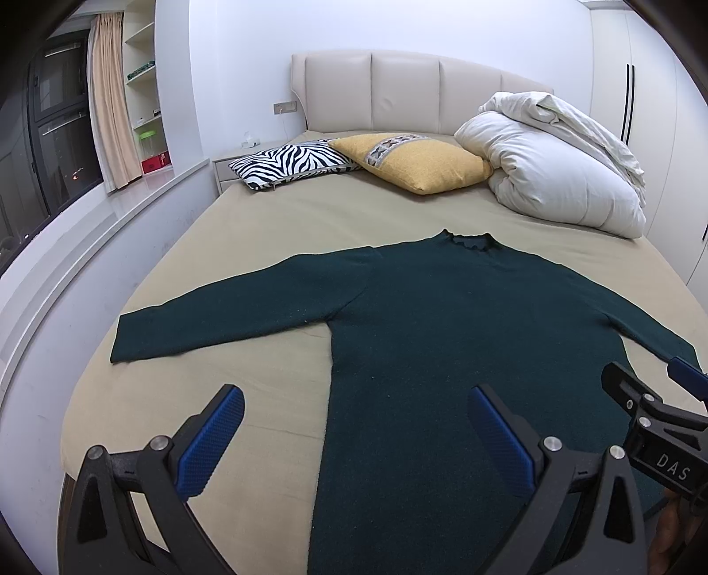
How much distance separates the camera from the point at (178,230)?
~51.4 in.

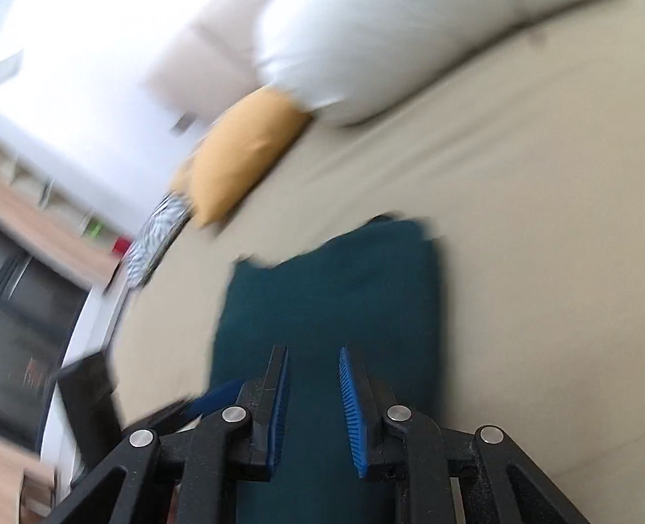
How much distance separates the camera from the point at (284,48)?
~11.4 in.

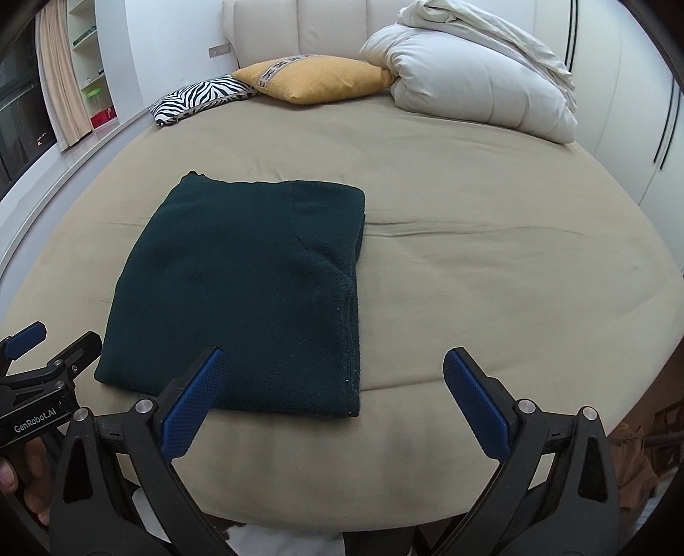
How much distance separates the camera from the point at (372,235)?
~10.5 in.

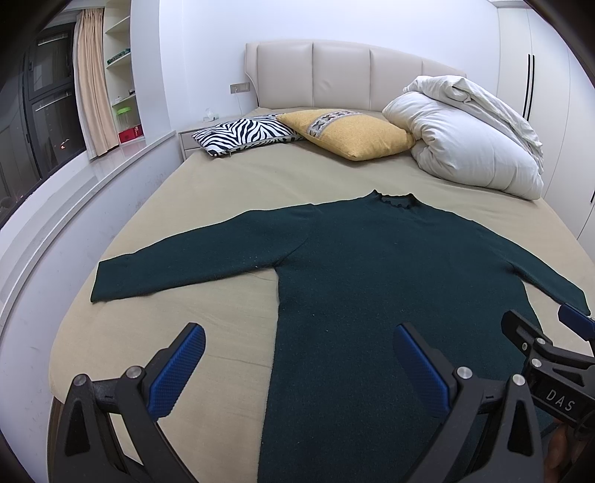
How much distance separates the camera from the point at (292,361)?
~8.2 in.

